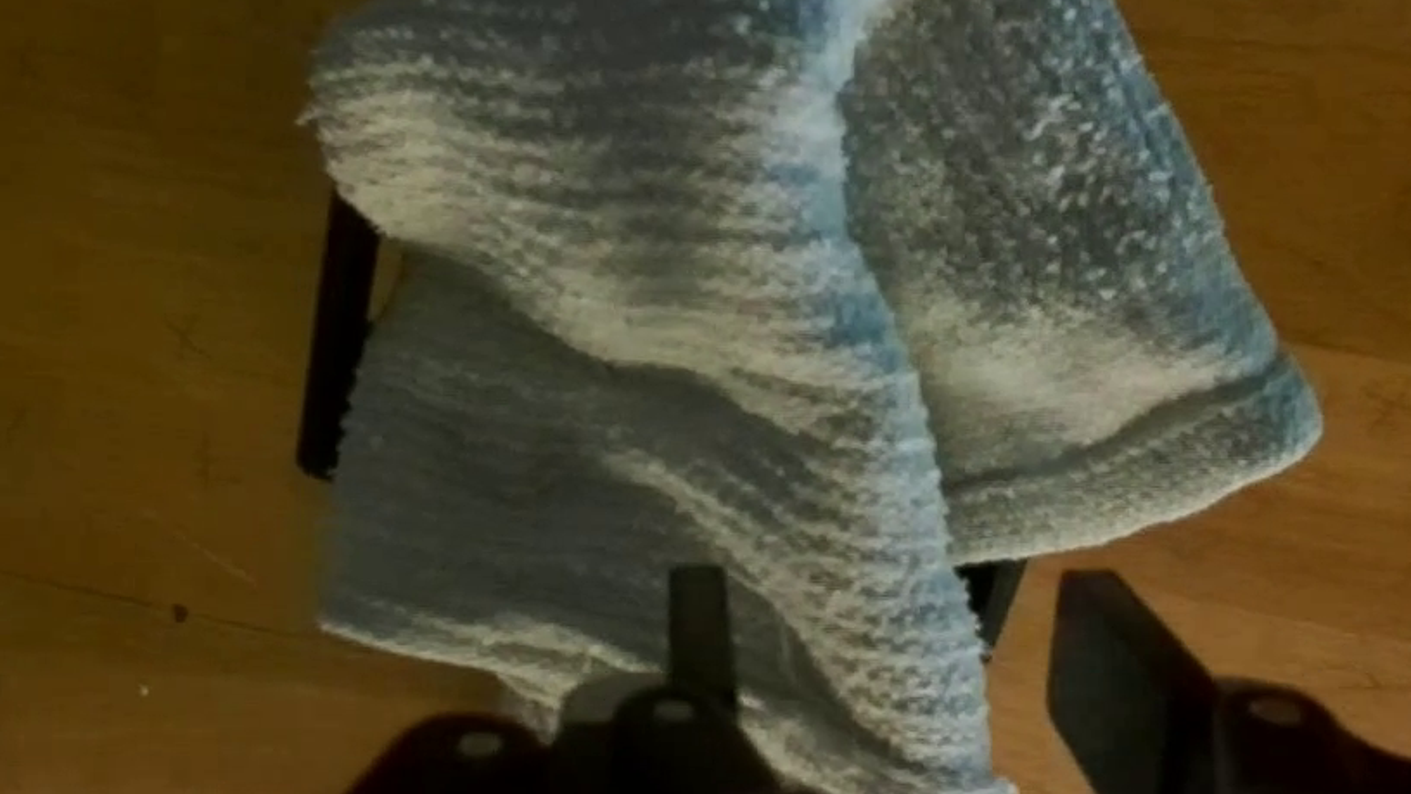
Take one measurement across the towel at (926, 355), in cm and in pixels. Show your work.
Real span ≈ 15.0 cm
Edge pixels: (360, 372), (1278, 346)
Span in pixels = sqrt((1278 - 360)^2 + (372 - 346)^2) = 918 px
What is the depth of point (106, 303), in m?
0.38
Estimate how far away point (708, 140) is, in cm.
16.8
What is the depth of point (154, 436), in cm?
39.1
